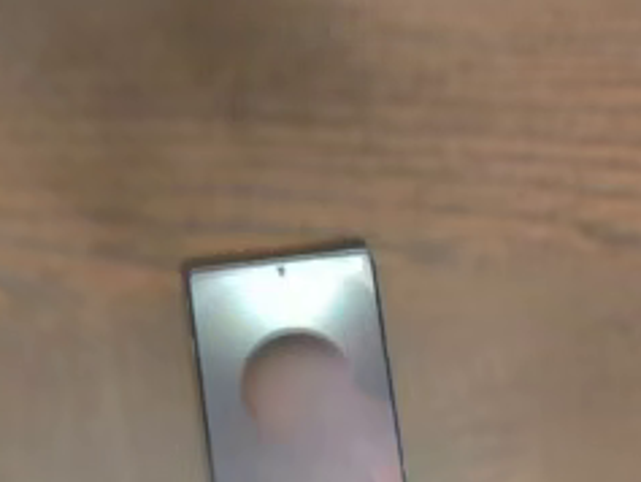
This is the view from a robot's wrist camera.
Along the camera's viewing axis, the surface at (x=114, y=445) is thirty-four centimetres out.
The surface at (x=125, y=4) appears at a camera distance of thirty-eight centimetres.
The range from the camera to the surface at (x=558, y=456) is thirty-seven centimetres.
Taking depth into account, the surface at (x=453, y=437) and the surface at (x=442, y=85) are fifteen centimetres apart.
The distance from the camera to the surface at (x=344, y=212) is thirty-eight centimetres.
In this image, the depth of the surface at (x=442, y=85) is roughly thirty-nine centimetres.
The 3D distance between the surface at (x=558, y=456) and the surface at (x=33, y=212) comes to twenty-four centimetres.
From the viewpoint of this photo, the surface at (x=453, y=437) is thirty-six centimetres away.
